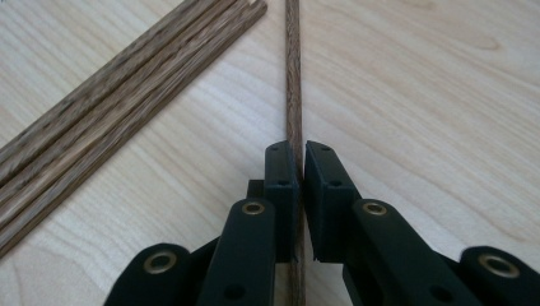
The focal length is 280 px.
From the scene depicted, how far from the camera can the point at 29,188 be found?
10.5 cm

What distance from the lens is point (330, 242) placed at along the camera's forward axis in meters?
0.079

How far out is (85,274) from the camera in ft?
0.321

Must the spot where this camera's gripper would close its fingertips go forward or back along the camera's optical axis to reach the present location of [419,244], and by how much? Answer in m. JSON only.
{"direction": "back", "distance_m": 0.054}

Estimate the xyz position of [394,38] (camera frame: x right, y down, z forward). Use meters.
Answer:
(0.067, -0.062, 0.149)

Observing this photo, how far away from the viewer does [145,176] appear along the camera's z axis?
11.3cm

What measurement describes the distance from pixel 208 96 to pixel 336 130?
61 mm

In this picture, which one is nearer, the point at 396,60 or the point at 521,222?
the point at 521,222

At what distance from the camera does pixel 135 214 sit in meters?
0.107

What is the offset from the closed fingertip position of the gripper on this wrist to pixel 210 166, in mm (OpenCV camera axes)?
(-33, -1, 3)

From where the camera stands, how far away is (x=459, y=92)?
138 mm

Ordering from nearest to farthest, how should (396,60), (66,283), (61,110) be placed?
(66,283), (61,110), (396,60)

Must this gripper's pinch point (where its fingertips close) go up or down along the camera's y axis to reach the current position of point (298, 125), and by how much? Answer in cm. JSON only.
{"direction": "up", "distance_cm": 1.9}

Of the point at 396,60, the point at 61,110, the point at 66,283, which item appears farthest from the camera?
the point at 396,60

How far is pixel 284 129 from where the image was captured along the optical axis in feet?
0.399

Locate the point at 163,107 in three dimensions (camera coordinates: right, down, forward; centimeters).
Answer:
(-4.8, -2.0, 12.4)

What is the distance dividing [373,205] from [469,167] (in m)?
0.080

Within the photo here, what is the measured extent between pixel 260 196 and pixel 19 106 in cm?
11.7

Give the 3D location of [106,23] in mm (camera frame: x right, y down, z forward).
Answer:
(-84, -66, 141)

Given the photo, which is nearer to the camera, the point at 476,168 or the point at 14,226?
the point at 14,226

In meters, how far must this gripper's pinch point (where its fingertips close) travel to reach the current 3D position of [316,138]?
0.018

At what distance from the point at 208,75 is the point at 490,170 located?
5.38 inches

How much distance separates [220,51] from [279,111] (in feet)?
0.141

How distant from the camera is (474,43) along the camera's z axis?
0.152 metres

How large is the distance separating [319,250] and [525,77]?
15.3 cm

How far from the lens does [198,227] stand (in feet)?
0.349
